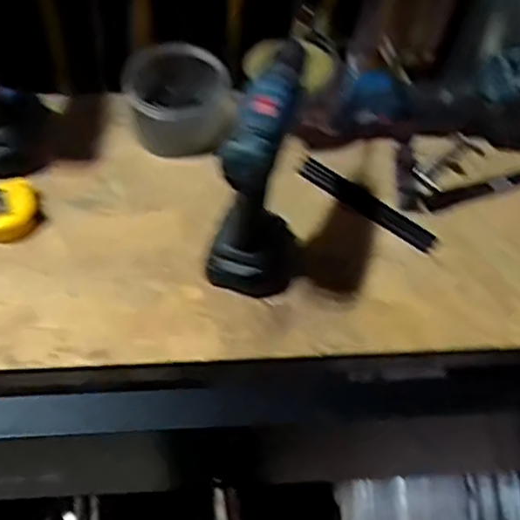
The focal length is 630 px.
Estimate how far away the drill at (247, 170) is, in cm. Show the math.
Opposite edges: (289, 41), (270, 295)
True size ≈ 23.9 cm
Size in the image = sqrt((289 - 270)^2 + (295 - 41)^2) = 255 px
Depth = focal length * true size / size in the image = 630 * 23.9 / 255 = 59.0 cm
